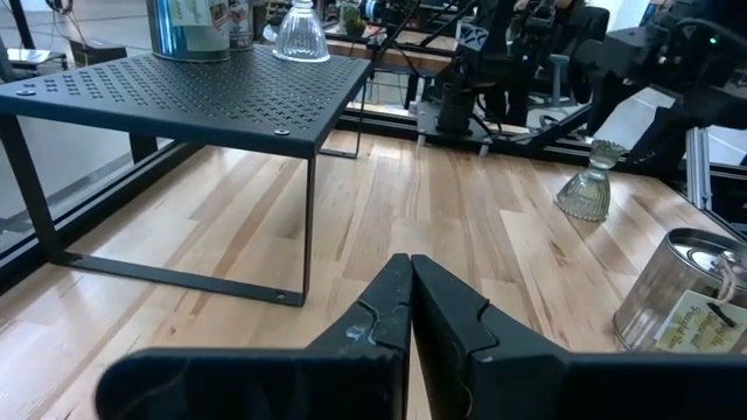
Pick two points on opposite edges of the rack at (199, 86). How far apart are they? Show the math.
Actual size ≈ 20.0 cm
Edges: (149, 280), (187, 63)
Size in the image = √((187 - 149)² + (280 - 63)²) = 220 px
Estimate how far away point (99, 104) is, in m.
0.243
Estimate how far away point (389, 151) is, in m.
0.608
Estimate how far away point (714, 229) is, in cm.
51.2
